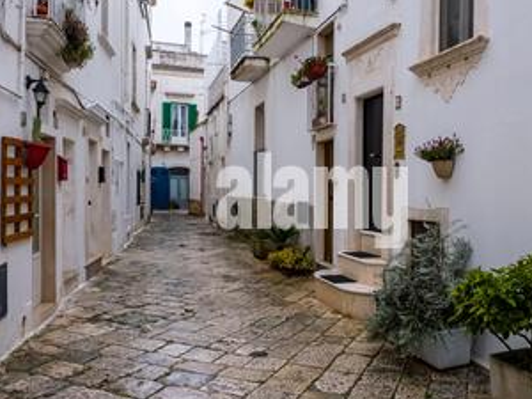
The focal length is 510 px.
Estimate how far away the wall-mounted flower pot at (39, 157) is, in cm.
478.5
